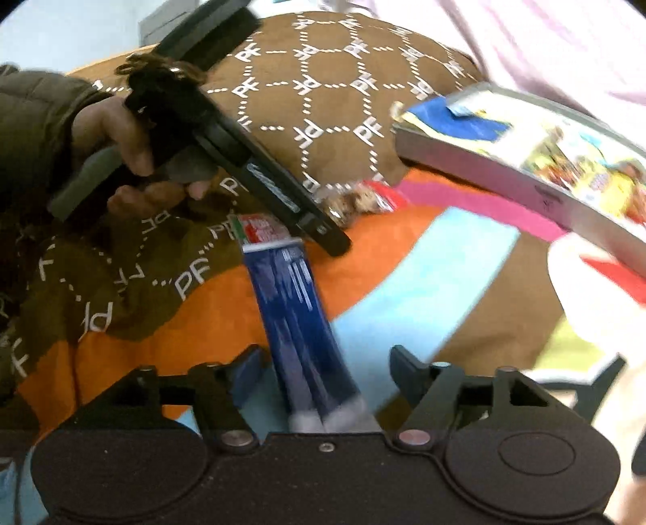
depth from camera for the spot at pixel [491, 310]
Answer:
approximately 18.5 cm
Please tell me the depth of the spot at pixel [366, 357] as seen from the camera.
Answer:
approximately 17.8 cm
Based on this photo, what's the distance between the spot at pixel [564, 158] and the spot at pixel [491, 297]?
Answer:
approximately 19.2 cm
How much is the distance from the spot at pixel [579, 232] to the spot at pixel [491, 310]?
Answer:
approximately 10.6 cm
